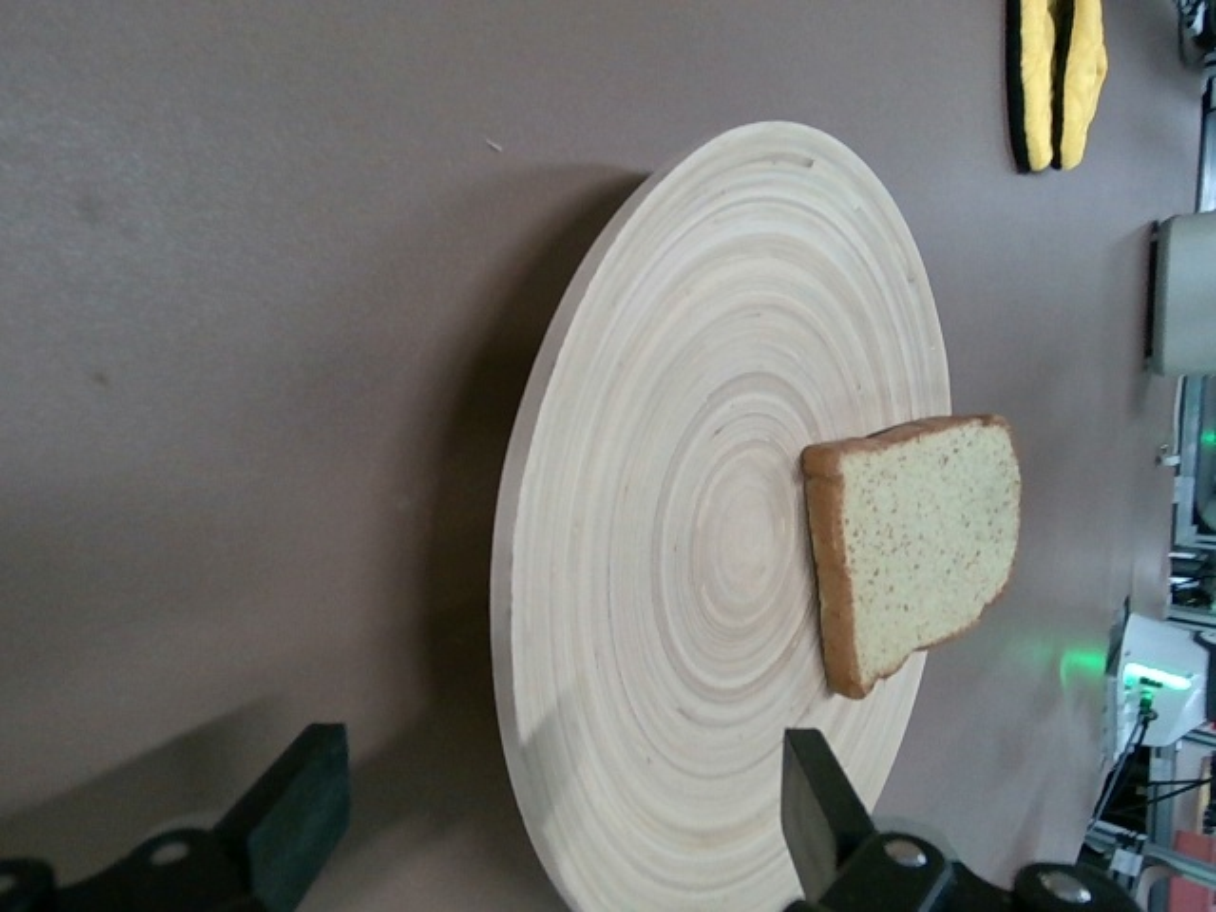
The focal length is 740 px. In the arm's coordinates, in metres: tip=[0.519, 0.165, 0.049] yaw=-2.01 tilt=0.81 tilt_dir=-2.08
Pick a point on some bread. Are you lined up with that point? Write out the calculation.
Bread: at (914, 504)
Going straight down, the gripper lands at: (524, 721)
Offset right in the picture ≈ 0.233 m
Offset up in the picture ≈ 0.016 m
Picture right, in the arm's axes = (cos(yaw), sin(yaw)) = (cos(-2.01), sin(-2.01)) = (-0.425, -0.905)
Picture up, in the arm's axes = (-sin(yaw), cos(yaw)) = (0.905, -0.425)
Move = offset right · picture right + offset up · picture up = 0.233 · (-0.425, -0.905) + 0.016 · (0.905, -0.425) = (-0.085, -0.218) m
Target = tip + move = (0.519, 0.165) + (-0.085, -0.218) = (0.434, -0.053) m
Distance to move = √((-0.085)² + (-0.218)²) = 0.234 m
Lined up (within 0.02 m)? 0.234 ≥ 0.02, so no
